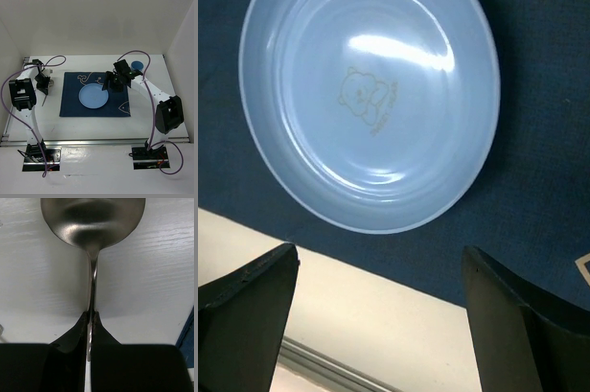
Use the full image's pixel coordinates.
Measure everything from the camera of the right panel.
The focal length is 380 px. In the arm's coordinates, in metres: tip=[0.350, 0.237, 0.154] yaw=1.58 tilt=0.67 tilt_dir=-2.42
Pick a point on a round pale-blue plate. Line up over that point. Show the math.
Round pale-blue plate: at (370, 103)
Going straight down, the gripper lands at: (464, 177)
Gap right in the picture ≈ -0.080 m
Gap up in the picture ≈ 0.040 m
Picture right, in the arm's axes = (cos(yaw), sin(yaw)) = (cos(1.58), sin(1.58)) = (-0.009, 1.000)
Picture up, in the arm's axes = (-sin(yaw), cos(yaw)) = (-1.000, -0.009)
Move = gap right × picture right + gap up × picture up = -0.080 × (-0.009, 1.000) + 0.040 × (-1.000, -0.009) = (-0.039, -0.080) m
New position = tip + move = (0.350, 0.237) + (-0.039, -0.080) = (0.311, 0.157) m
Distance to move = √((-0.039)² + (-0.080)²) = 0.089 m
Lined up before moving (within 0.02 m)? 0.089 ≥ 0.02, so no
